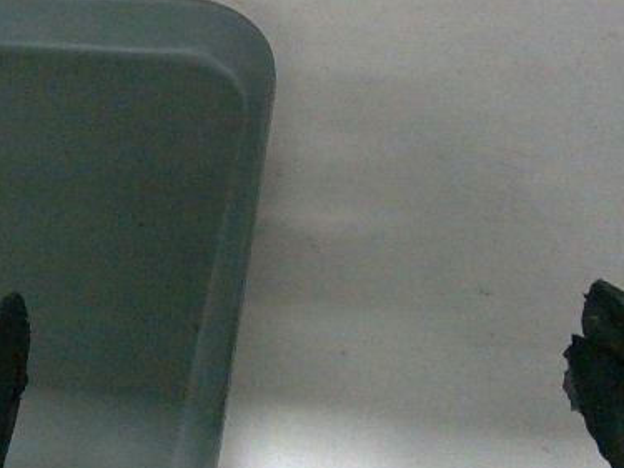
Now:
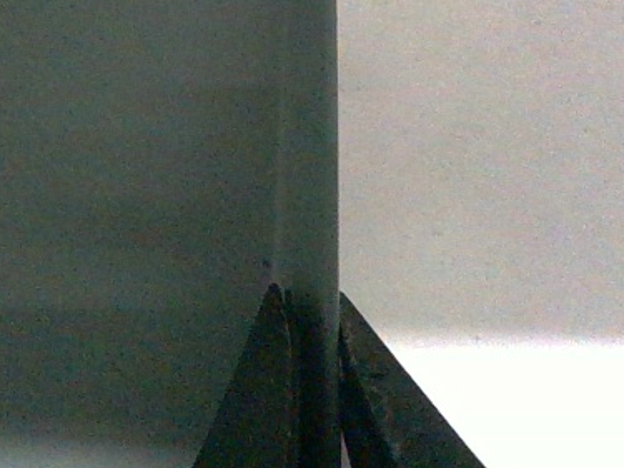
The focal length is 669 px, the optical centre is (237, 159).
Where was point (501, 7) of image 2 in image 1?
[563, 15]
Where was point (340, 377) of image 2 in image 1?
on the gripper
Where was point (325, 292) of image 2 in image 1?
on the gripper
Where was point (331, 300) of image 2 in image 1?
on the gripper
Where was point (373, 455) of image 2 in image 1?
on the gripper
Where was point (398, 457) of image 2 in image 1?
on the gripper
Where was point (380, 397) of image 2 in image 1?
on the gripper
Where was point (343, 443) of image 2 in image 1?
on the gripper
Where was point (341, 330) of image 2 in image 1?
on the gripper
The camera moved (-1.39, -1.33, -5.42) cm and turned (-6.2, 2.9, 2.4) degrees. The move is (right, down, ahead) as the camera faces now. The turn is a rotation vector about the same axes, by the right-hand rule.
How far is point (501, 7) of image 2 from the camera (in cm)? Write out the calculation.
Match in image 1: (563, 15)
Lens distortion: small
Without the rotation = (563, 15) rotated by (6.2, -2.9, -2.4) degrees = (523, -72)
Parallax in y = -72 - 7 = -79 px
Pixels from centre = -72 - 159 = -231 px
Depth = (focal length * move down - pixels from centre * move ahead) / parallax = (669 * (-1.33) - (-231) * (-5.42)) / (-79) = (-889.77 - 1252.02) / (-79) = -2141.79 / (-79) = 27.1 cm
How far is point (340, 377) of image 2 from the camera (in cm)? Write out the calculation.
Match in image 1: it moves with the camera, so can't triangulate
Depth ≈ 8.1 cm
